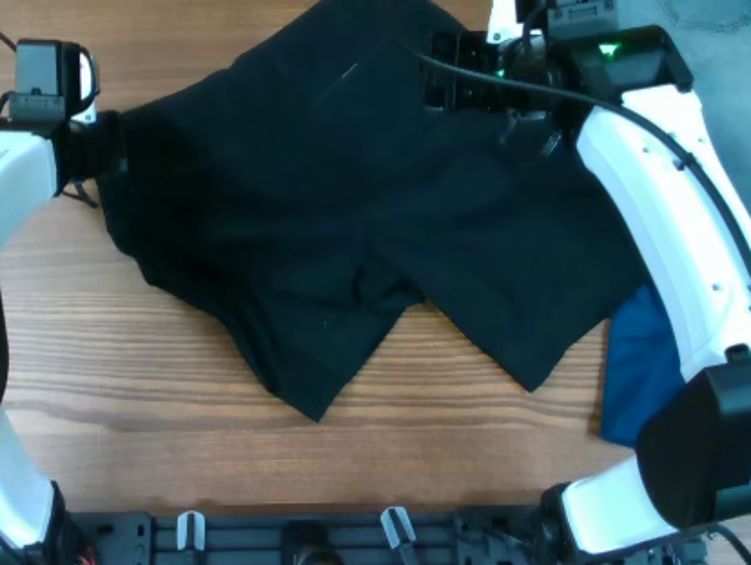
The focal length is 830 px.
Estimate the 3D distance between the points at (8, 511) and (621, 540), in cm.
45.8
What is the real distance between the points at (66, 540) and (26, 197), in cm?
29.7
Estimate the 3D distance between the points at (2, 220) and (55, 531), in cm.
28.3
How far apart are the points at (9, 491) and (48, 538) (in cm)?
8.5
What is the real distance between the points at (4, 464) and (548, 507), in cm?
45.7
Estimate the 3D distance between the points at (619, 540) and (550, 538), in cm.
9.2
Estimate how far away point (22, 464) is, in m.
0.645
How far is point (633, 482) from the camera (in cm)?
56.3
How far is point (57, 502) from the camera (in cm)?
70.4
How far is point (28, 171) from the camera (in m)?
0.634
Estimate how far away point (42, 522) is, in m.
0.672
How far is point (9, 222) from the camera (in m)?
0.599
